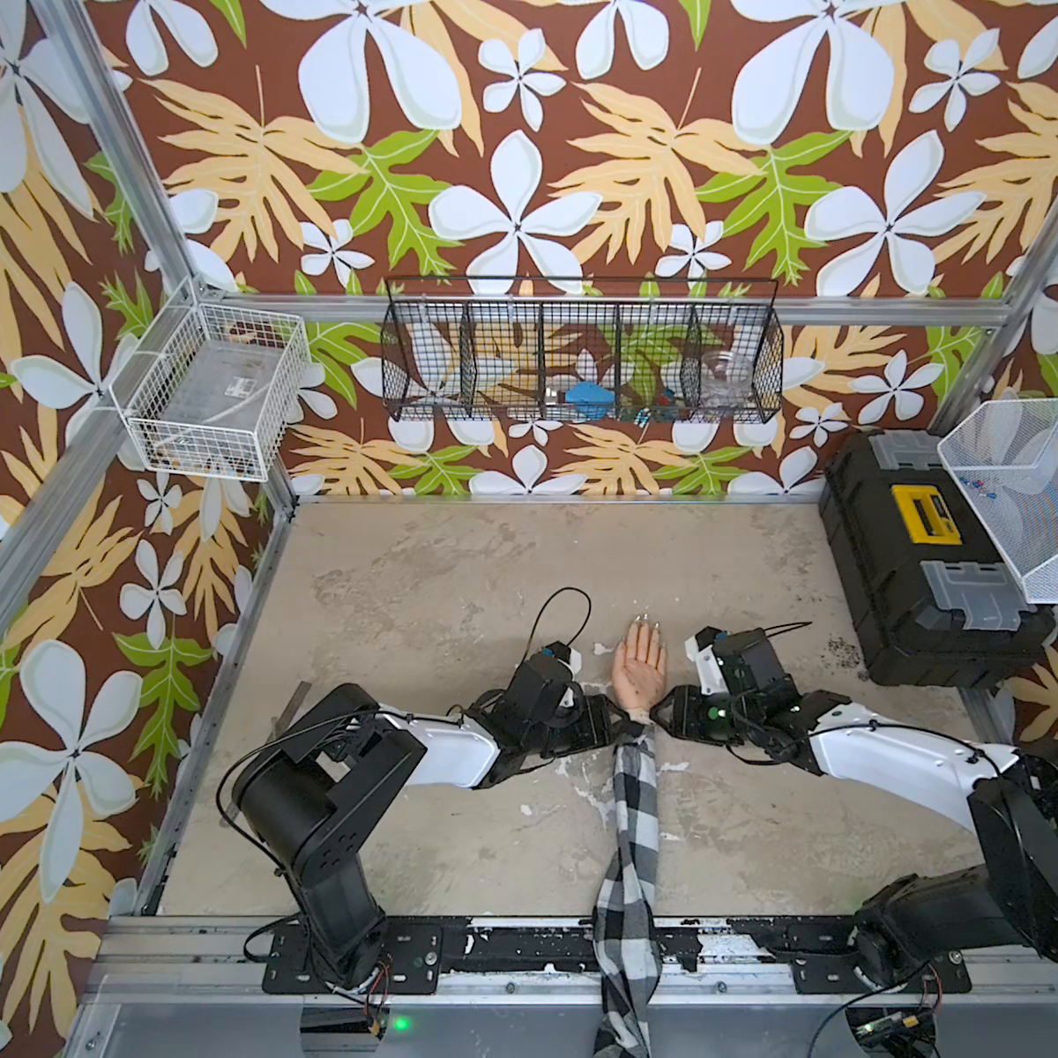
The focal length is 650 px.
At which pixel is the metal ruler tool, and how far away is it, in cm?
(281, 724), 95.0 cm
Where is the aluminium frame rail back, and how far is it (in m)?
(340, 309), 0.937 m
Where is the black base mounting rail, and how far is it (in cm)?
(368, 956), 65.8 cm
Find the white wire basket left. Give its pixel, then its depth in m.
(211, 390), 0.869 m
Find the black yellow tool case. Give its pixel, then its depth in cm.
(932, 599), 86.9 cm
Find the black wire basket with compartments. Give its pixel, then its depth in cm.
(521, 349), 100.2 cm
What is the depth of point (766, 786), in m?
0.90
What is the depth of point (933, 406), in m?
1.11
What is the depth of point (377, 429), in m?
1.15
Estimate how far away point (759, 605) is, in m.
1.09
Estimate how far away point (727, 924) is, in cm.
78.8
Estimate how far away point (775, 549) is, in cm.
115.8
